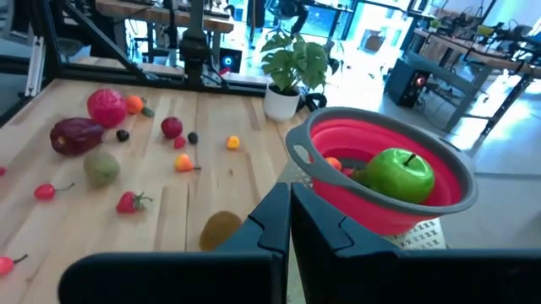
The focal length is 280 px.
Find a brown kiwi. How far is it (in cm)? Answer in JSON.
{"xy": [224, 222], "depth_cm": 40.1}
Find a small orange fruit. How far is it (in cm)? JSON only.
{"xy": [232, 142], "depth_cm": 61.2}
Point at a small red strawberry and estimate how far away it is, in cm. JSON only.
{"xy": [130, 205], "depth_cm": 42.6}
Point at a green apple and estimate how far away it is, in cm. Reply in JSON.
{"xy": [399, 173], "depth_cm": 29.6}
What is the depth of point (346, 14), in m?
4.709
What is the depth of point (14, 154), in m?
0.487
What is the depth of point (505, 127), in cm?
352.9
